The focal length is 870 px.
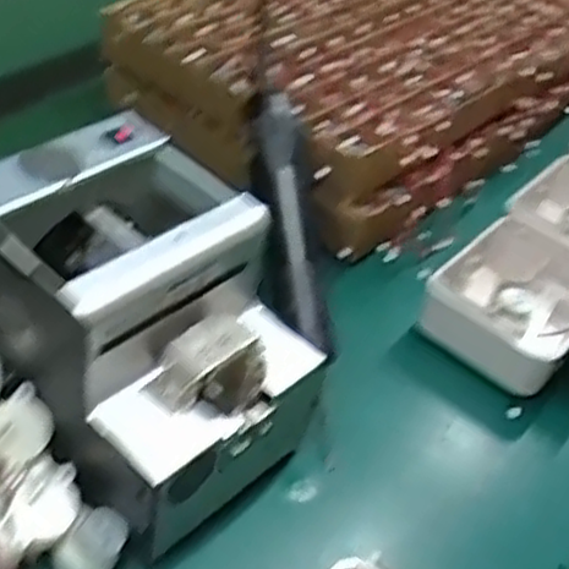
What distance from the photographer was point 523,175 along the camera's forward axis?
2.516 feet

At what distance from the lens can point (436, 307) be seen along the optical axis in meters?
0.601

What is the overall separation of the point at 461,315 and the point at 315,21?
0.354 meters

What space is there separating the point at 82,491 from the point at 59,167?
173 millimetres

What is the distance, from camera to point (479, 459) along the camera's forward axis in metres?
0.569

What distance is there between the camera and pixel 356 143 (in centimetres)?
62.8

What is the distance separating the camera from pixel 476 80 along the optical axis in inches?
29.40

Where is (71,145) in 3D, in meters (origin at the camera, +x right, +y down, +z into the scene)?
(-0.116, -0.076, 0.467)

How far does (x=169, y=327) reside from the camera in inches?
18.54

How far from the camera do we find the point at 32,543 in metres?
0.426

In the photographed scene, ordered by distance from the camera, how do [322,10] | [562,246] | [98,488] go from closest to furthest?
[98,488] < [562,246] < [322,10]

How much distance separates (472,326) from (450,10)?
36.8 centimetres

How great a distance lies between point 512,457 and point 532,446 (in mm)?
18

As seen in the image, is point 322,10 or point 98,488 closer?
point 98,488

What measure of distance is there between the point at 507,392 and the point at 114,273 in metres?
0.307

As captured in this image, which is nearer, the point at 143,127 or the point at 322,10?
the point at 143,127

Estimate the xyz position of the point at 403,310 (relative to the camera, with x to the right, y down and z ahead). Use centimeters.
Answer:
(8.3, 1.8, 61.7)

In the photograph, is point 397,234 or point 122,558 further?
point 397,234

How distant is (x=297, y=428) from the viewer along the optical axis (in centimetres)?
52.6

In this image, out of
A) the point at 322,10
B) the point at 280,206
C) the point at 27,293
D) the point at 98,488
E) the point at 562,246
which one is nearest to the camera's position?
the point at 27,293

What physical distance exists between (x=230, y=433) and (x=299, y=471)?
0.326ft

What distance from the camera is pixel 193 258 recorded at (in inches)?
16.94

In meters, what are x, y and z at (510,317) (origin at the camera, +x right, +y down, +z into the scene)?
(0.154, 0.022, 0.602)
